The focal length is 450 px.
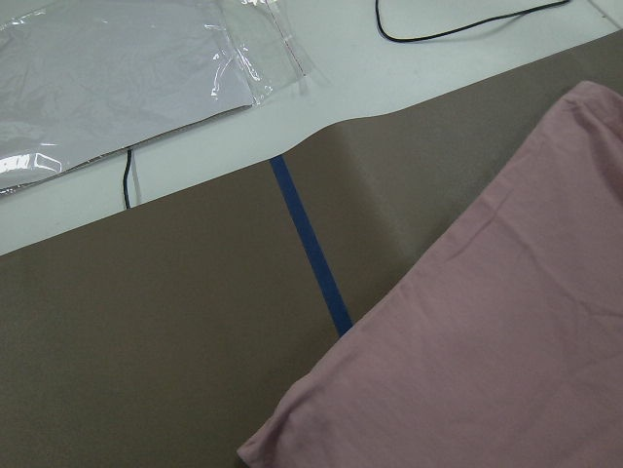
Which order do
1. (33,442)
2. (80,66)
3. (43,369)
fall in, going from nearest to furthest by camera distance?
(33,442), (43,369), (80,66)

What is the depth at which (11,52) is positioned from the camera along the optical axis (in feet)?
1.951

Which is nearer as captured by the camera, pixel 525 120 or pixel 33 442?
pixel 33 442

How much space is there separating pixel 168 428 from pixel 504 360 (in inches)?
7.52

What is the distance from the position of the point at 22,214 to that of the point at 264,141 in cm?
26.3

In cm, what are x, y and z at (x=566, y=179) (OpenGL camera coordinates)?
(16.6, 3.7, -29.6)

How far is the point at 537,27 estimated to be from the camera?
0.507m

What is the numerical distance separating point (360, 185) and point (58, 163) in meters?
0.364

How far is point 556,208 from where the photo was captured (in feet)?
0.944

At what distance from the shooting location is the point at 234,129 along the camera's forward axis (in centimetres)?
49.0

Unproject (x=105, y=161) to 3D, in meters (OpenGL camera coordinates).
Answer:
(-0.224, 0.082, -0.491)

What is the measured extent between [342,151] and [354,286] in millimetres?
103

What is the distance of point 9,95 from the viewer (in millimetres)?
556

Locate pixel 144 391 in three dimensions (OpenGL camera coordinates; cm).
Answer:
(-9.8, -9.1, -26.6)

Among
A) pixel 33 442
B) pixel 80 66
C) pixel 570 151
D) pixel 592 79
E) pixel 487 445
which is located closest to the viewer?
pixel 487 445

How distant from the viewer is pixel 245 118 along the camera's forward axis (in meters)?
0.495

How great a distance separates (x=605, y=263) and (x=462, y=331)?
0.095m

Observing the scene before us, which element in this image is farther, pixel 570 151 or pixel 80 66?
pixel 80 66

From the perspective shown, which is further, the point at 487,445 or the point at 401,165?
the point at 401,165

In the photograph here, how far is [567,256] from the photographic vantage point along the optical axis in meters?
0.271

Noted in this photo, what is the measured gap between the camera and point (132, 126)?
1.663 feet

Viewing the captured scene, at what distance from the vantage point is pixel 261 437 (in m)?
0.247

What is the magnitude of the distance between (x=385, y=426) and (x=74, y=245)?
24.1 centimetres
